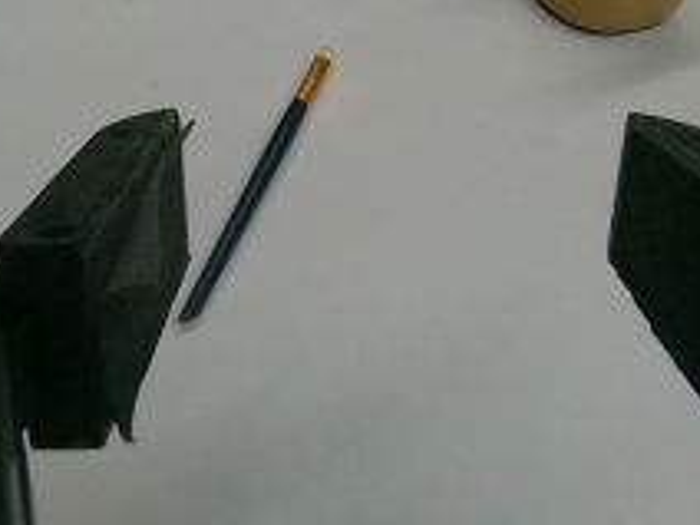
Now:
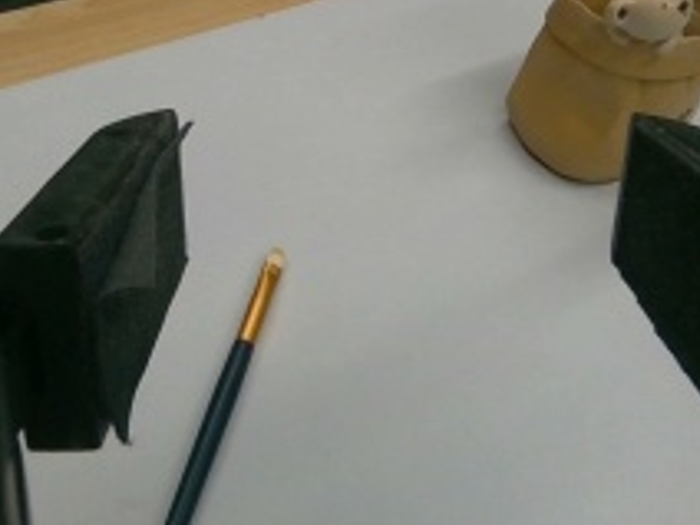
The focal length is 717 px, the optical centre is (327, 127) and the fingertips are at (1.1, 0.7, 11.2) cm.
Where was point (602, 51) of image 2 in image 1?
out of view
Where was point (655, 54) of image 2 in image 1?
out of view
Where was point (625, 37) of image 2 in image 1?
out of view
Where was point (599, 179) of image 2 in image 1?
[611, 30]
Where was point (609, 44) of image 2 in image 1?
out of view
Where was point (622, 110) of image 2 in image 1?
out of view
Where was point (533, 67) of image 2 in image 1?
out of view
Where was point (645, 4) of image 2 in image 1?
out of view
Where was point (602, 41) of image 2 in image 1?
out of view
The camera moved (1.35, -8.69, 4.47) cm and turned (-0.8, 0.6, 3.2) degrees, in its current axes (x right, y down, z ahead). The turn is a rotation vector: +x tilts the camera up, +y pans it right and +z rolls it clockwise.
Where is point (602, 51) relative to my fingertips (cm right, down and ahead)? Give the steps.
Match in image 1: out of view, so can't triangulate
Estimated depth ≈ 28.7 cm
Right of the camera = (x − centre x) × depth / focal length = (602 − 327) × 28.7 / 717 = 11.0 cm
Down from the camera = (y − centre y) × depth / focal length = (51 − 127) × 28.7 / 717 = -3.0 cm
From the fingertips = (right, down, depth) − fingertips = (11.0, -3.0, 28.7) − (1.1, 0.7, 11.2) = (9.9, -3.7, 17.5) cm
Would the fingertips close on that exact spot? no
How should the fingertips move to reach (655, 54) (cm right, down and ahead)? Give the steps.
Match in image 1: out of view, so can't triangulate
Estimated depth ≈ 27.8 cm
Right of the camera = (x − centre x) × depth / focal length = (655 − 327) × 27.8 / 717 = 12.7 cm
Down from the camera = (y − centre y) × depth / focal length = (54 − 127) × 27.8 / 717 = -2.8 cm
From the fingertips = (right, down, depth) − fingertips = (12.7, -2.8, 27.8) − (1.1, 0.7, 11.2) = (11.6, -3.5, 16.6) cm
Would the fingertips close on that exact spot? no
